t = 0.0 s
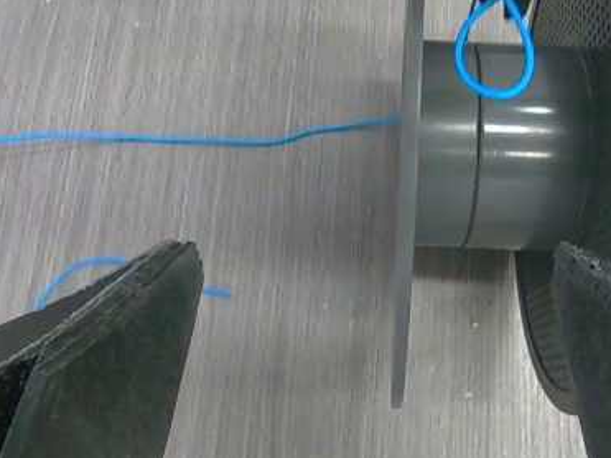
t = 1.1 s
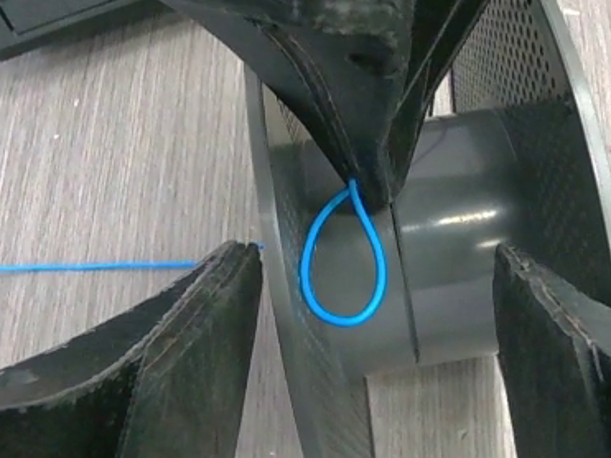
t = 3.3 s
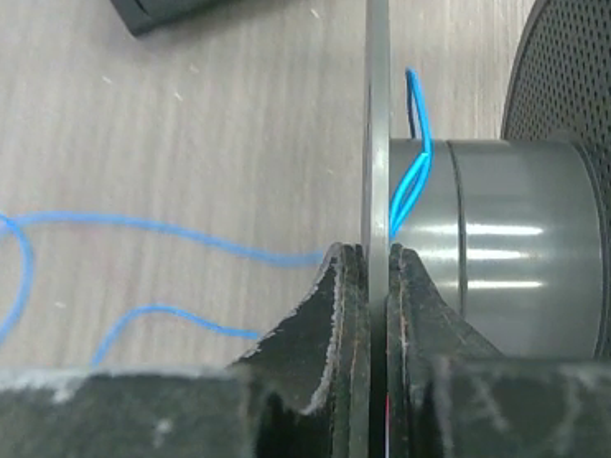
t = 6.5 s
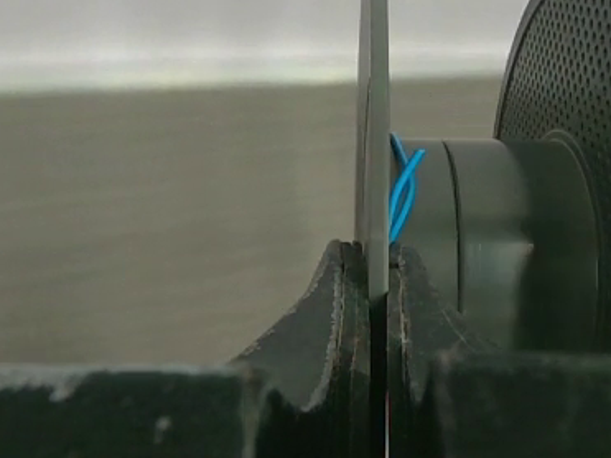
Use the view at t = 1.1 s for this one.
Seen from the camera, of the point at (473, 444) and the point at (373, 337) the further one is the point at (473, 444).
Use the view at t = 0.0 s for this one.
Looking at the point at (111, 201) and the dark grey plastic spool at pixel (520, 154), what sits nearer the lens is the dark grey plastic spool at pixel (520, 154).
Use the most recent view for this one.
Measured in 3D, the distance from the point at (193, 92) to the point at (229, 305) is 22 centimetres.
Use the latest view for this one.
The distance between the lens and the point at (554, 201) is 18 centimetres.
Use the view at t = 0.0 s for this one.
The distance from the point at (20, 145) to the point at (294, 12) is 17 centimetres.
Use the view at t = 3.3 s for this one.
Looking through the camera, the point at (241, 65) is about 44 centimetres away.
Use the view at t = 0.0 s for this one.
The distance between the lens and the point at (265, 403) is 34 centimetres.
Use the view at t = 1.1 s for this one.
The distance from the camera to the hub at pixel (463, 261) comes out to 18 centimetres.
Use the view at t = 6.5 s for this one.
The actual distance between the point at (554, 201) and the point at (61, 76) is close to 58 centimetres.
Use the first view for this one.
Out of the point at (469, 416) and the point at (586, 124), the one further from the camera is the point at (469, 416).
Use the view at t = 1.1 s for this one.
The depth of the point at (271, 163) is 14 centimetres.
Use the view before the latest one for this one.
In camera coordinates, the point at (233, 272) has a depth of 41 centimetres.
